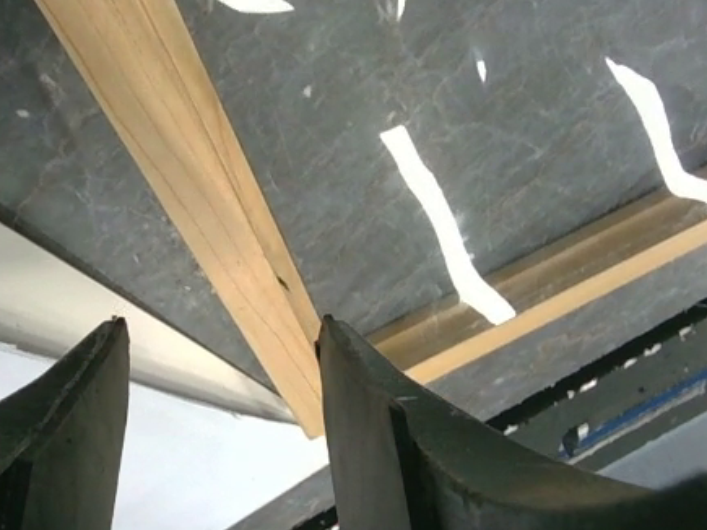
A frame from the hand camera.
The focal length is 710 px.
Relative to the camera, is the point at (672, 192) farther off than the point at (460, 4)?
Yes.
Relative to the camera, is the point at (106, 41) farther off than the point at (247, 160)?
No.
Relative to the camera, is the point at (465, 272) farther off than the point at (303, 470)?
No.
